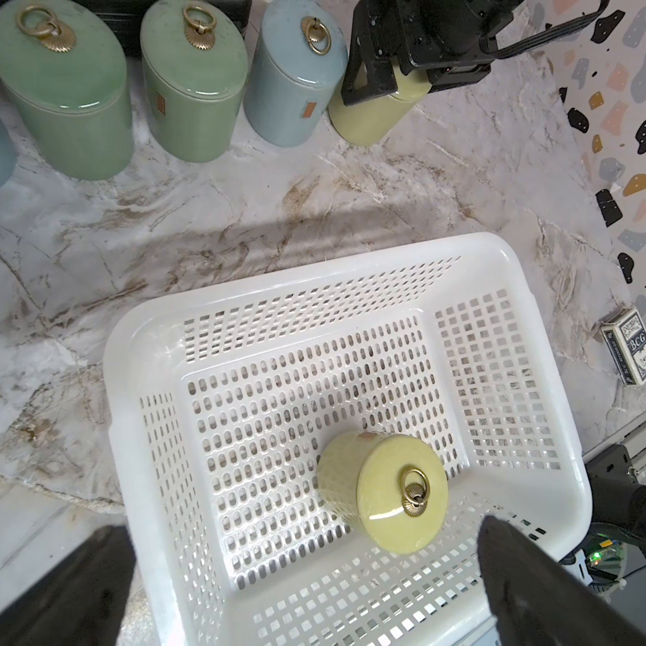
The green canister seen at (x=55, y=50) lies, in relation to the white basket seen at (x=399, y=339), on the left side of it in the image.
the depth move for the white basket seen at (x=399, y=339) to reach the green canister, relative to the camera, is closer
In this shot, the vertical image direction of the white basket seen at (x=399, y=339) with respect to the green canister is down.
